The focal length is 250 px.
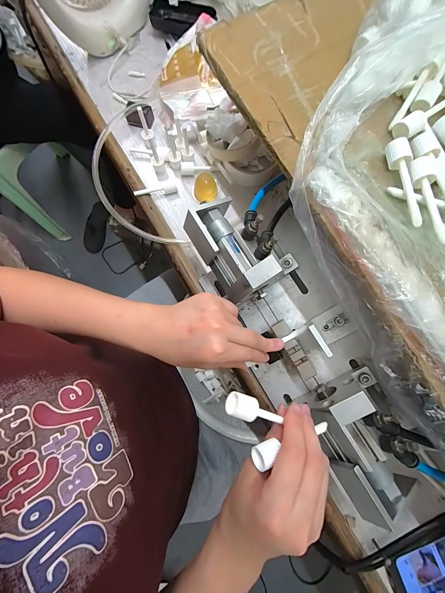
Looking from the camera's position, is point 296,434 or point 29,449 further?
point 296,434

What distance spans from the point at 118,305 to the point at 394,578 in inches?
17.73

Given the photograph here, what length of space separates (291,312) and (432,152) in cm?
20.4

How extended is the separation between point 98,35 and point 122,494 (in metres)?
0.639

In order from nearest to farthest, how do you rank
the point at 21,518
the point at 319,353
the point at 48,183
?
the point at 21,518
the point at 319,353
the point at 48,183

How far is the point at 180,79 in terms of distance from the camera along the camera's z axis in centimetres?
39.6

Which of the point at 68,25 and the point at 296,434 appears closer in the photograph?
the point at 296,434

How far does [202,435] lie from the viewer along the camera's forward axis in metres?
0.476

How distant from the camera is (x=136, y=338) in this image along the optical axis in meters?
0.250

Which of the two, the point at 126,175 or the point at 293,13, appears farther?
the point at 126,175

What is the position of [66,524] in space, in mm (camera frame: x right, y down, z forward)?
(-101, 148, 164)

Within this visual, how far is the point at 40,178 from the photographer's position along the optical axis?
4.172ft

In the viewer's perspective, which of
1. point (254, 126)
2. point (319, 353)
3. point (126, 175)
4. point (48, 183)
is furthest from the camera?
point (48, 183)

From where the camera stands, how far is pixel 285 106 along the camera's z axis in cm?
25.6

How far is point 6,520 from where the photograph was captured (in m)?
0.148

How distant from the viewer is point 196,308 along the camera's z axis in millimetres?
244

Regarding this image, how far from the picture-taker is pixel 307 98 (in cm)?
26.2

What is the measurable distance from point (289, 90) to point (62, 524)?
1.343ft

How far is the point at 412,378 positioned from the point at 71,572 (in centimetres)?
27.2

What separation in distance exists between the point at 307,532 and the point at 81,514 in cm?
15.3

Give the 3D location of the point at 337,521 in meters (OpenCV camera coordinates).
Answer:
(0.139, 0.273, 0.309)

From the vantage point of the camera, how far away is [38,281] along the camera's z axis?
0.285m

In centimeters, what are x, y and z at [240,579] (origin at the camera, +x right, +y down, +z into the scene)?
(1.5, 23.3, 21.0)
